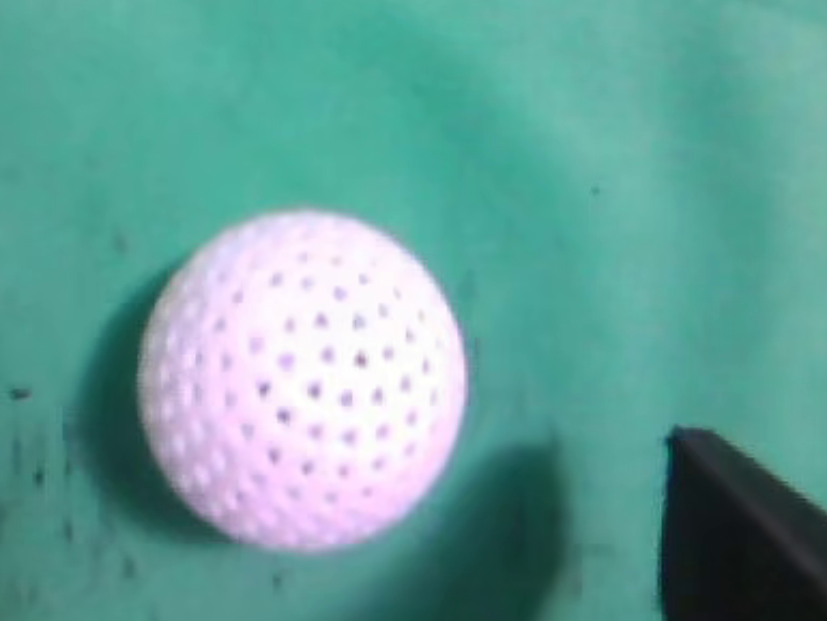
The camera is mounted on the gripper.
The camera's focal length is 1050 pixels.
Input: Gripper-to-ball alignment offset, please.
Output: left 0.000 m, up 0.006 m
